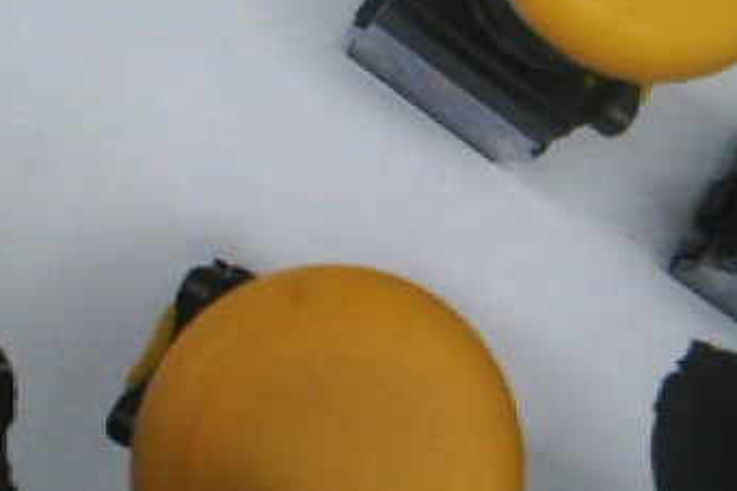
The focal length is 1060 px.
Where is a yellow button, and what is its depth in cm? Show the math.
Position in the image: (329, 448)
Endpoints: (135, 470), (521, 470)
Apparent span = 521 - 135 = 386 px
Real span ≈ 3.7 cm
Distance from the camera = focal length · real span / apparent span = 1060 · 3.7 / 386 = 10.2 cm
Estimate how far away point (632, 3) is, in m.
0.109
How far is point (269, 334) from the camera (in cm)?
9.9
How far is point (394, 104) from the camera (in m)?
0.182
